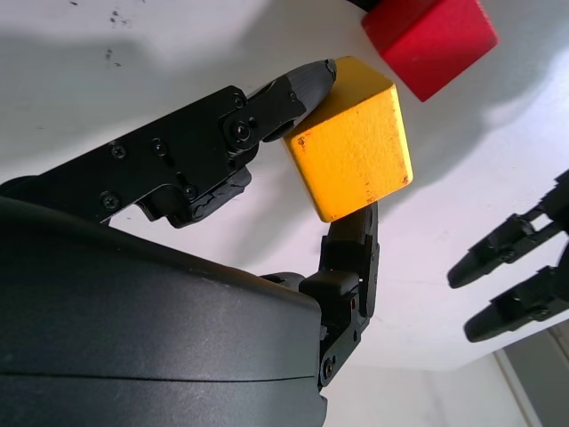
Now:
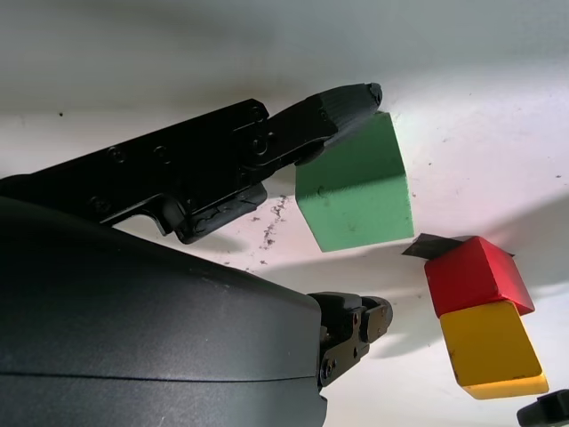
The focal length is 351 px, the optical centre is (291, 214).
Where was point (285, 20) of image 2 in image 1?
out of view
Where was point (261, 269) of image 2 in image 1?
[139, 24]
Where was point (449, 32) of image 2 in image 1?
out of view
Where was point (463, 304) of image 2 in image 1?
[405, 29]
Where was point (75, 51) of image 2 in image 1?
out of view
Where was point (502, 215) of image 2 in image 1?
out of view
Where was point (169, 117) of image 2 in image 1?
out of view
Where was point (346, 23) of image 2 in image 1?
out of view
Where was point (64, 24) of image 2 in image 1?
out of view
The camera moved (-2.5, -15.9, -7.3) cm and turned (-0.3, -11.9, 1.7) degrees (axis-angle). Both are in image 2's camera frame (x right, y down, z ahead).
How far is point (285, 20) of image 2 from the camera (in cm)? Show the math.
In image 1: out of view, so can't triangulate
Depth ≈ 14.4 cm
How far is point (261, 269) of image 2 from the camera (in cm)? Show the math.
In image 1: (139, 24)
Lens distortion: small
Without the rotation = (139, 24) rotated by (0.3, 11.9, -1.7) degrees = (214, 37)
Parallax in y = 37 - 269 = -232 px
Pixels from centre = 37 - 214 = -177 px
Depth = (focal length * move down - pixels from centre * move ahead) / parallax = (351 * (-15.9) - (-177) * (-7.3)) / (-232) = (-5580.9 - 1292.1) / (-232) = -6873 / (-232) = 29.6 cm
